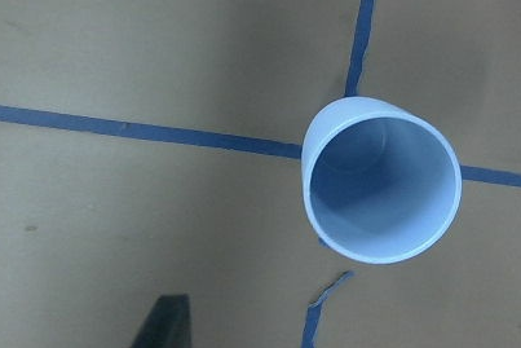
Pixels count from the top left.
**Question:** Looking at the image, is the cup situated on the gripper's left or right?
a) right b) left
**Answer:** a

**Question:** What forward advance puts the fingertips level with the cup?
a) 37.2 cm b) 14.7 cm c) 23.4 cm d) 59.2 cm
**Answer:** c

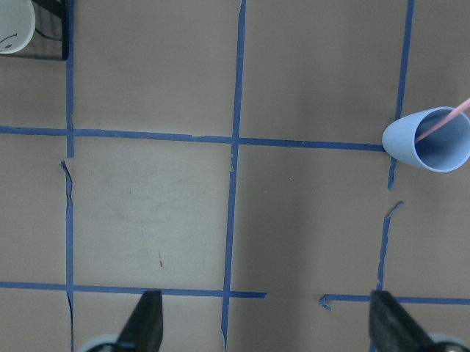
**Question:** Looking at the image, is the cup located at (443, 152) situated on the gripper's left or right?
a) right b) left
**Answer:** a

**Question:** What forward advance puts the fingertips level with the cup located at (443, 152)?
a) 20.5 cm b) 13.8 cm c) 9.2 cm d) 30.5 cm
**Answer:** d

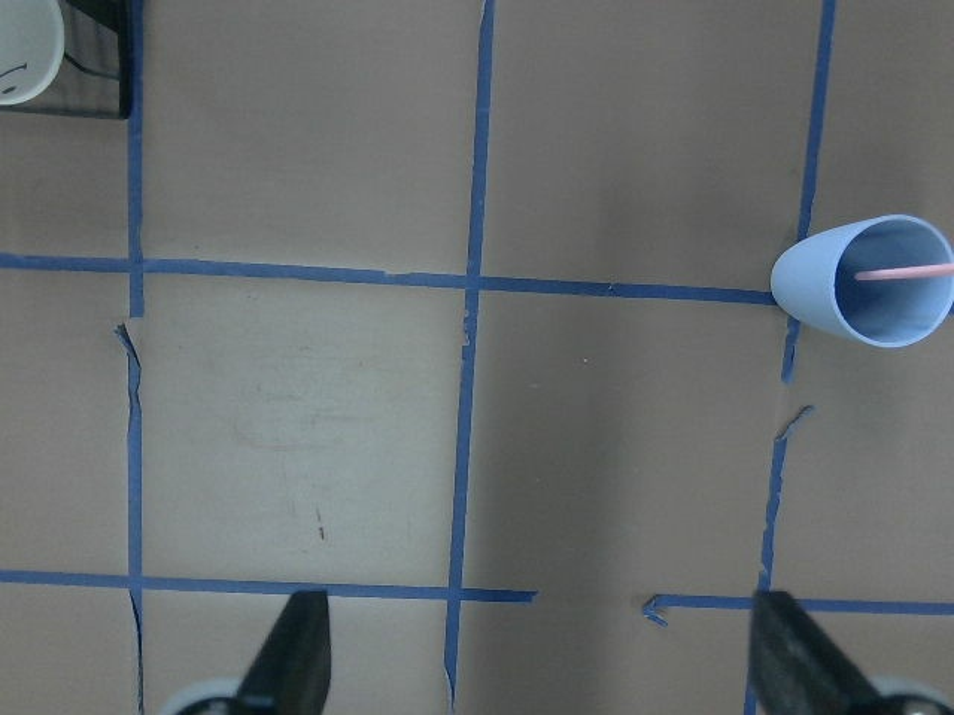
**Question:** Looking at the image, is the cup located at (883, 313) situated on the gripper's left or right?
a) left b) right
**Answer:** b

**Question:** What forward advance puts the fingertips level with the cup located at (883, 313)?
a) 31.2 cm b) 9.4 cm c) 5.1 cm d) 17.1 cm
**Answer:** a

